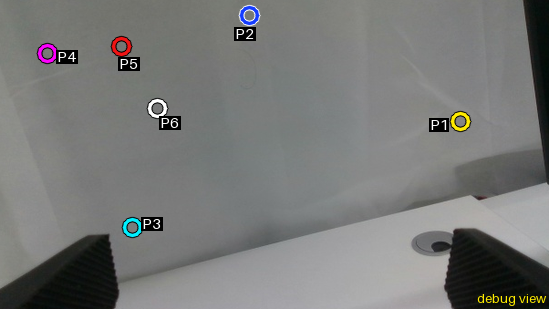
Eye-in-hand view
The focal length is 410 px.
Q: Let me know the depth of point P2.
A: Roughly 21 inches
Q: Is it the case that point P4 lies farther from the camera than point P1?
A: No
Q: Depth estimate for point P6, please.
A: Roughly 22 inches
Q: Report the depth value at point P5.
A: Roughly 21 inches
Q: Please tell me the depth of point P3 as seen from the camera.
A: Roughly 23 inches
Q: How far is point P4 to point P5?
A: Roughly 4 inches
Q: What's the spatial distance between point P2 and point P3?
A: Roughly 13 inches
